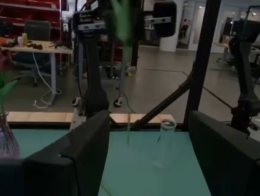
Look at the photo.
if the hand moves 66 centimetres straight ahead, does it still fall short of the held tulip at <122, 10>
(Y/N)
N
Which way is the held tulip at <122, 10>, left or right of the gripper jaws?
left
